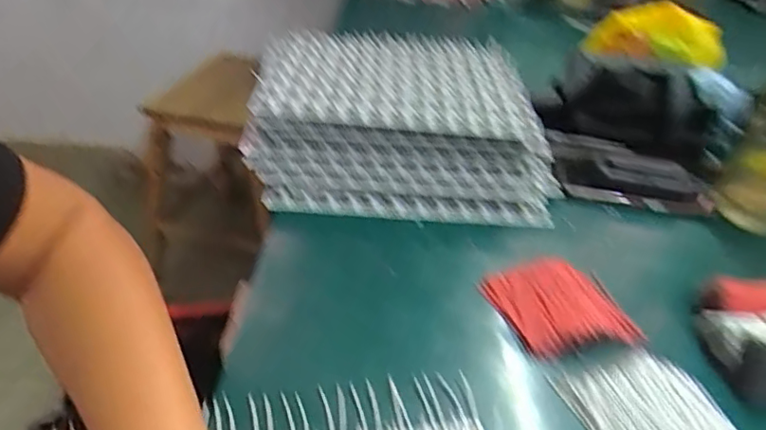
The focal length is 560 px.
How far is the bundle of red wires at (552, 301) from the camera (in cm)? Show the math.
Edge pixels: (479, 286), (645, 339)
Actual size ≈ 14.8 cm
Apparent size = √((645 - 479)² + (339 - 286)²) = 174 px
Distance = focal length × actual size / apparent size = 560 × 14.8 / 174 = 47.6 cm
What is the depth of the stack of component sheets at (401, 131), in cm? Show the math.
Edge pixels: (241, 133), (551, 152)
Actual size ≈ 37.4 cm
Apparent size = √((551 - 241)² + (152 - 133)²) = 311 px
Distance = focal length × actual size / apparent size = 560 × 37.4 / 311 = 67.3 cm
